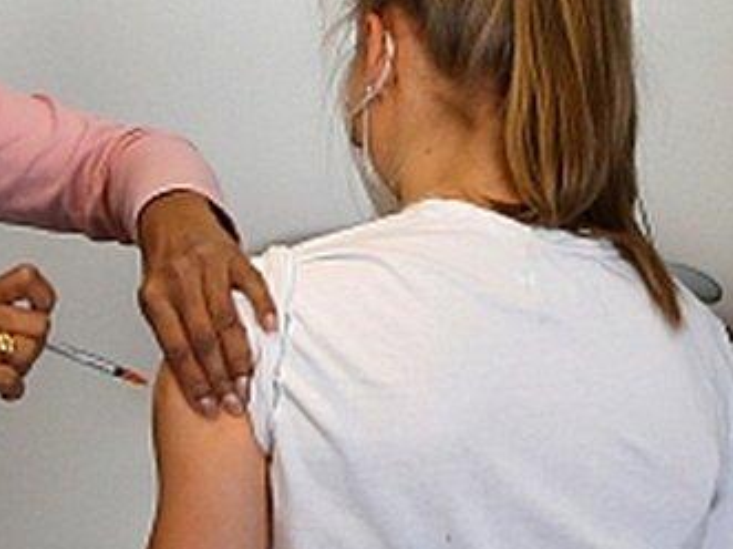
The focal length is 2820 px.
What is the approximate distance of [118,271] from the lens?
315cm

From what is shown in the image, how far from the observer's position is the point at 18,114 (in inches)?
79.9

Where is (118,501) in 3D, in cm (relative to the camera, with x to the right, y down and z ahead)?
(-28, 25, 319)

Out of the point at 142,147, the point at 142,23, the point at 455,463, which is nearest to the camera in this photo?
the point at 455,463

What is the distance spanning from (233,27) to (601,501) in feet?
5.60

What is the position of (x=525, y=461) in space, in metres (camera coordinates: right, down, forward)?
(0.09, 0.10, 1.51)

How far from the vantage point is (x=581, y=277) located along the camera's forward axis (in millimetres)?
1549

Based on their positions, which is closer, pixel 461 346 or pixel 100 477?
pixel 461 346

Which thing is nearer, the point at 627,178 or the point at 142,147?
the point at 627,178

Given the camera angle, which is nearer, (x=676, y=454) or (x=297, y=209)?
(x=676, y=454)

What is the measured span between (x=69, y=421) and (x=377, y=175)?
1565 mm

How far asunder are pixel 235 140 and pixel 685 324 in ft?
5.41

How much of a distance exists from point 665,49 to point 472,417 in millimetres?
1898

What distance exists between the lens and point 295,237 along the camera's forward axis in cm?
327

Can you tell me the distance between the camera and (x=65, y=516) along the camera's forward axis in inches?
124

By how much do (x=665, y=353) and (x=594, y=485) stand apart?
0.30ft

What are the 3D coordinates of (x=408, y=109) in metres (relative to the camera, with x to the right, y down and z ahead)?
(0.02, -0.09, 1.59)

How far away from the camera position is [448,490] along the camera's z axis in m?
1.49

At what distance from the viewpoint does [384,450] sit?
1.48 meters

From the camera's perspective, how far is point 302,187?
10.7ft

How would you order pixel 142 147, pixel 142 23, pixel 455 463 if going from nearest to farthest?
1. pixel 455 463
2. pixel 142 147
3. pixel 142 23

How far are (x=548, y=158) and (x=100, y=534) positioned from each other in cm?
172

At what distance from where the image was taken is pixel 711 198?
3.27 meters
